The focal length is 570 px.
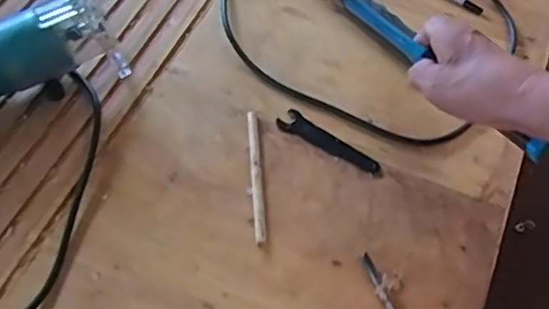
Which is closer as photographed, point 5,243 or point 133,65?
point 5,243

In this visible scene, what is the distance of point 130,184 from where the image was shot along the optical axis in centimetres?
54.7

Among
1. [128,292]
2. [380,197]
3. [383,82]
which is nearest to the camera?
[128,292]

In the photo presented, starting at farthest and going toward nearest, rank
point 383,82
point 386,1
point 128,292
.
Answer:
point 386,1 > point 383,82 > point 128,292

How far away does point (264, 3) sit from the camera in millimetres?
680

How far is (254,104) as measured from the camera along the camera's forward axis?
601mm

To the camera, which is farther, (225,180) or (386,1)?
(386,1)

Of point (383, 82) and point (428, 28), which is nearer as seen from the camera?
point (428, 28)

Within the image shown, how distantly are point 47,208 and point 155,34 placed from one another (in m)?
0.238

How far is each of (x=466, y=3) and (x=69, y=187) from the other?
49.4cm

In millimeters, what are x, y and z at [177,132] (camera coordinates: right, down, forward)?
(-100, -22, 583)

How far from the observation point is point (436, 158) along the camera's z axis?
569 mm

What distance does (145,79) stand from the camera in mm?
619

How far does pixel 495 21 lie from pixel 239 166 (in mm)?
357

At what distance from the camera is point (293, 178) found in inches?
21.86

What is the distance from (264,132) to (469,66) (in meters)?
0.214

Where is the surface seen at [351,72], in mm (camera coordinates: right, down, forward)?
(85, -89, 621)

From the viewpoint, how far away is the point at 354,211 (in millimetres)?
536

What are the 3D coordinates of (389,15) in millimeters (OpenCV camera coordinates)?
(129, -156, 636)

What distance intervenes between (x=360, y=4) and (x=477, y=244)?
254 millimetres

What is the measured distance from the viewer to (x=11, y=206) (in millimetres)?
543

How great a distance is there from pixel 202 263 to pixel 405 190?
20.6 cm

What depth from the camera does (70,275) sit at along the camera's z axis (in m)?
0.504
